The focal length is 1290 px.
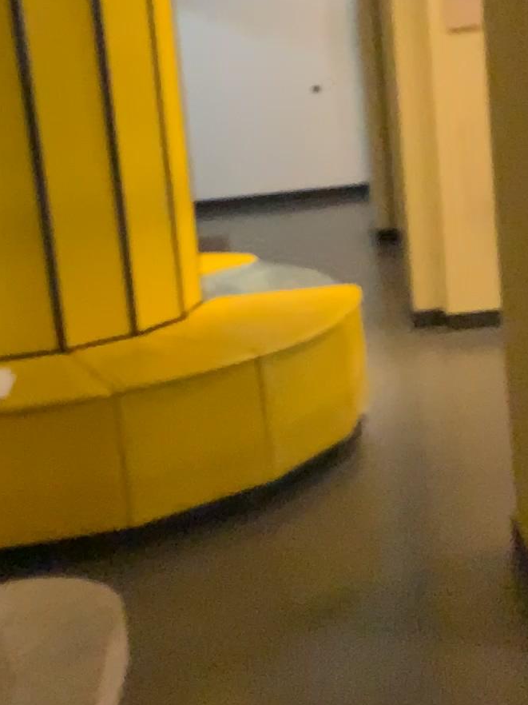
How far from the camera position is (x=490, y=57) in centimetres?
300

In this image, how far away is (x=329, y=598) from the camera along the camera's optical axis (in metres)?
3.42

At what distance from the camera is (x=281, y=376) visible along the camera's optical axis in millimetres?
4134

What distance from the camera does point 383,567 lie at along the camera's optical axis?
358 cm

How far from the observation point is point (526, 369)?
3.04 metres

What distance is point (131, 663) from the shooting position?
124 inches

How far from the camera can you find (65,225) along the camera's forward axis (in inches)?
167

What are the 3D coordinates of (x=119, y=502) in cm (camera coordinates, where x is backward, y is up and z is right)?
(-381, -44, -43)

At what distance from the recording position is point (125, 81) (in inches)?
171

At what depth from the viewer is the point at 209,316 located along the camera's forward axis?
4378 mm
